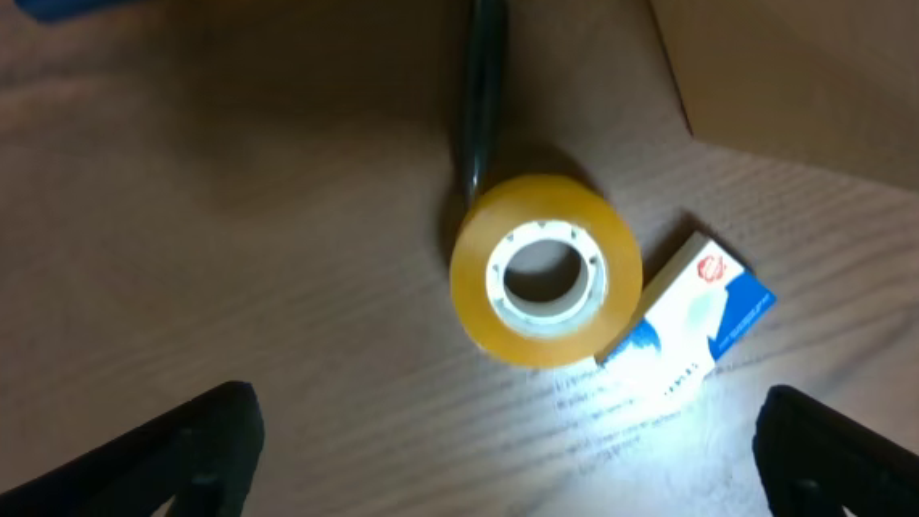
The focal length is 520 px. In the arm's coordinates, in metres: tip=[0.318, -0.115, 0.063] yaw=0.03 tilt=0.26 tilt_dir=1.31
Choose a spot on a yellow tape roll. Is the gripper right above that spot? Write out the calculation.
Yellow tape roll: pixel (538, 334)
Where the gripper would land: (487, 304)
Offset right in the picture ≈ 0.015 m
Offset up in the picture ≈ -0.009 m
Picture right, in the arm's axes = (cos(yaw), sin(yaw)) = (cos(0.03), sin(0.03)) = (1.000, 0.030)
Picture up, in the arm's axes = (-sin(yaw), cos(yaw)) = (-0.030, 1.000)
Move = offset right × picture right + offset up × picture up = 0.015 × (1.000, 0.030) + (-0.009) × (-0.030, 1.000) = (0.015, -0.009) m
Goal = tip + move = (0.318, -0.115) + (0.015, -0.009) = (0.333, -0.124) m
Length of the move = √(0.015² + (-0.009)²) = 0.017 m
Lined up (within 0.02 m)? 0.017 < 0.02, so yes
